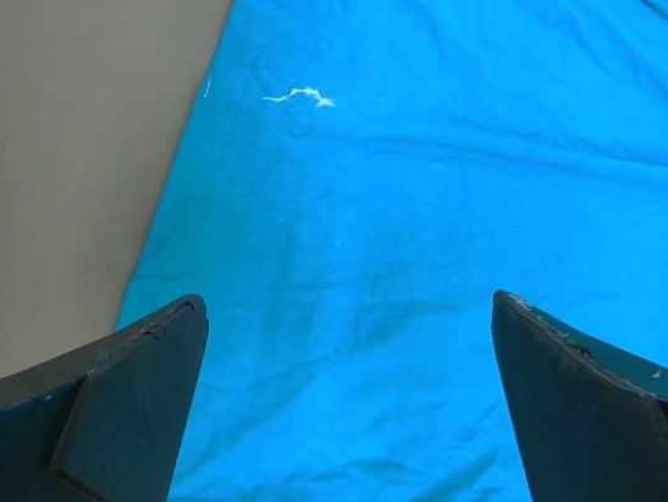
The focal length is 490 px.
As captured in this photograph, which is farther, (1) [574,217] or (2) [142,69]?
(1) [574,217]

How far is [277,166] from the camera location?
25.1 cm

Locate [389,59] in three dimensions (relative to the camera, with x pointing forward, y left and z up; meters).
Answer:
(0.270, -0.031, 0.106)

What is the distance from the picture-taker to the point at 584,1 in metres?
0.303

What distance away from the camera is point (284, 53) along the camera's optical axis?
0.257 metres

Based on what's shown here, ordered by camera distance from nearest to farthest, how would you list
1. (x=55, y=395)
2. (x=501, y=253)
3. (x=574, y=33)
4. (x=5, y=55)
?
1. (x=55, y=395)
2. (x=5, y=55)
3. (x=501, y=253)
4. (x=574, y=33)

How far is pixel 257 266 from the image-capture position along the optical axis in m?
0.246

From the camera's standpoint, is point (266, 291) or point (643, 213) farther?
point (643, 213)

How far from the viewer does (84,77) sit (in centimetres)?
23.5

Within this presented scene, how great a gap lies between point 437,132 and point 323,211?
3.16 inches

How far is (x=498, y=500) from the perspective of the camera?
0.264 meters

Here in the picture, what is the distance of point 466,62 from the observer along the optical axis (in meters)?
0.281

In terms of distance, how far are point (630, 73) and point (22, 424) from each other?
0.362 meters

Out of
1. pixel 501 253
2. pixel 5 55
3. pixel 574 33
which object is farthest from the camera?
pixel 574 33

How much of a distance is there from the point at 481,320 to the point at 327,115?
0.458 ft

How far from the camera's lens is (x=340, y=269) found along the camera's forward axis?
0.255 metres

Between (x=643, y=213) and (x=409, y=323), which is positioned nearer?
(x=409, y=323)

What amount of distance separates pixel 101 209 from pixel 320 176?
0.351 feet

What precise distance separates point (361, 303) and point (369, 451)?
74 millimetres

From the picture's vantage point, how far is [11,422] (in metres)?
0.066

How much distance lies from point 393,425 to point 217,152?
0.165 meters

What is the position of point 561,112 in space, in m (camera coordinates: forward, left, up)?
(0.293, -0.139, 0.084)

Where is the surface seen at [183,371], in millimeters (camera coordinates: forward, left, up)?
(129, 39, -32)
